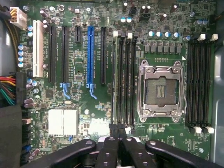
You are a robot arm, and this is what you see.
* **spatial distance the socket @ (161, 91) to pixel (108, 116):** 96 mm.
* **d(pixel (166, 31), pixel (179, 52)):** 41 mm.
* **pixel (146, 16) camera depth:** 219 mm.
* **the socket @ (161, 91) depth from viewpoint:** 228 mm.
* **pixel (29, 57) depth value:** 222 mm.
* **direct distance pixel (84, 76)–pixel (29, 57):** 94 mm.
